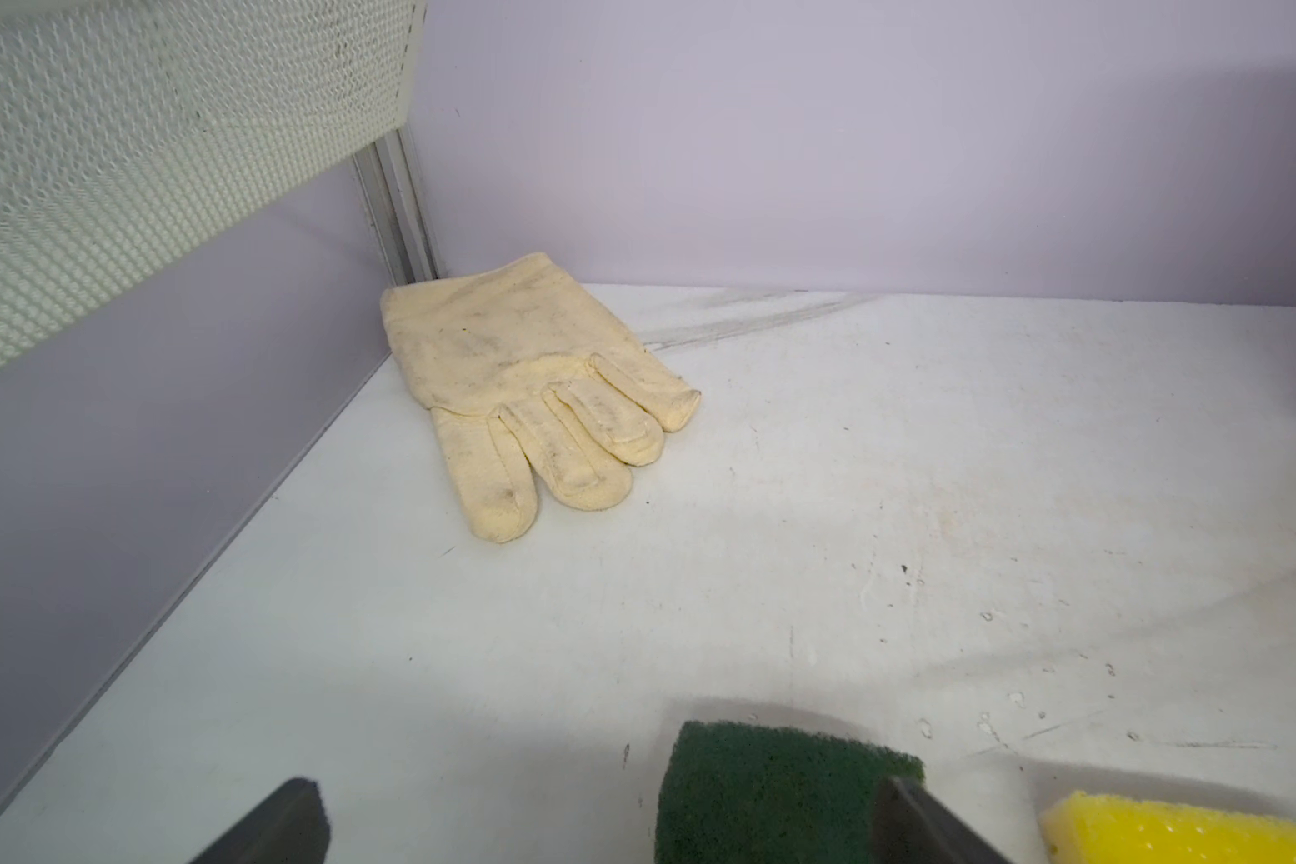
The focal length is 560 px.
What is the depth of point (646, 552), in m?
0.241
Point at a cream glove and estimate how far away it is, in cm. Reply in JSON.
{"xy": [537, 383], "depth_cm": 32.0}
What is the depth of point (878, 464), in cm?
26.5
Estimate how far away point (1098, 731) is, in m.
0.177
